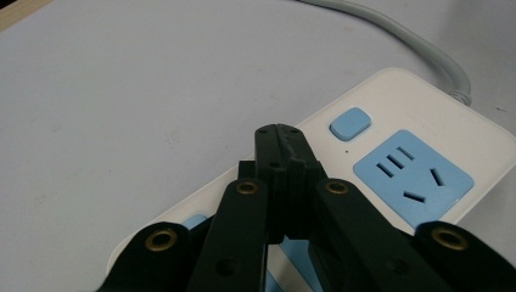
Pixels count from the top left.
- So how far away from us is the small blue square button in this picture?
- Maybe 11.6 cm.
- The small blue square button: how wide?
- Looks like 1.2 cm.
